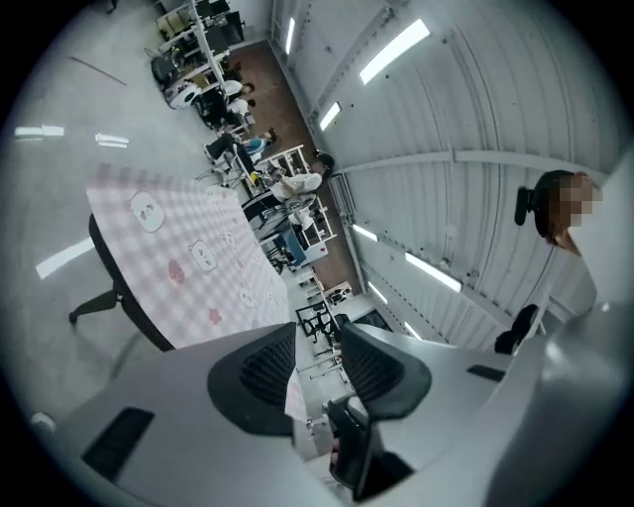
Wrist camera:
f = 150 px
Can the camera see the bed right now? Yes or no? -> No.
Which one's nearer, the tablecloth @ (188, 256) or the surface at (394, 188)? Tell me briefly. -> Should be the tablecloth @ (188, 256).
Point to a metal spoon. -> I can't see the metal spoon here.
